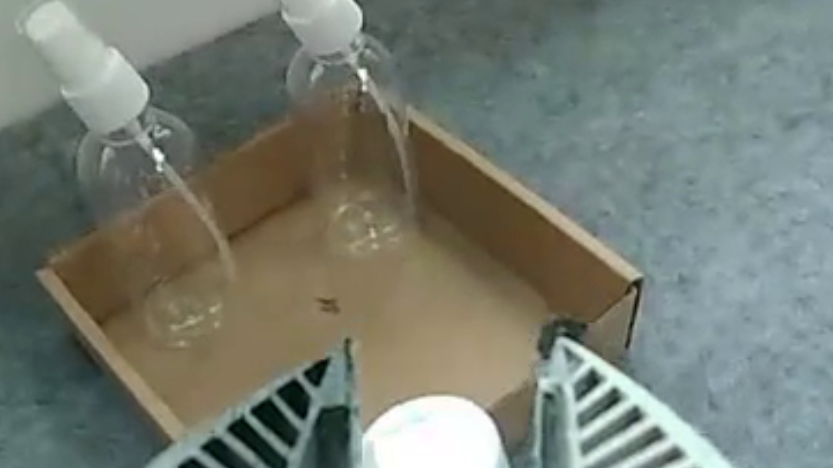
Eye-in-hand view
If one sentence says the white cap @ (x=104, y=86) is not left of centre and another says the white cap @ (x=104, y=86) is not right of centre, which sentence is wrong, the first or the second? the first
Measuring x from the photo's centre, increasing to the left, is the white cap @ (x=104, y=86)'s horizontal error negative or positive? positive
